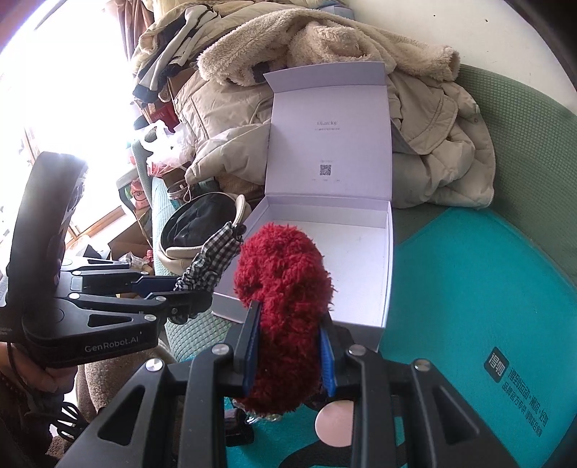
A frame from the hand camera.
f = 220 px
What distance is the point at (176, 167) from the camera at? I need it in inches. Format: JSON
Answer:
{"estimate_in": 18.0}
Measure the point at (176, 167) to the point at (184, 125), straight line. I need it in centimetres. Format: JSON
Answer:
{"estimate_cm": 14.6}
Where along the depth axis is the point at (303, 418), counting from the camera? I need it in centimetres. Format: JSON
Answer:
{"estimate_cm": 17.7}
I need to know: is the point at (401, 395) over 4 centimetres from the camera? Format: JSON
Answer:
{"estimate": true}
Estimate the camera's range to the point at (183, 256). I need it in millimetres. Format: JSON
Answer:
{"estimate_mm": 314}
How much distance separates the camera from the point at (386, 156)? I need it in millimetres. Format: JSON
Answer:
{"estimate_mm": 311}
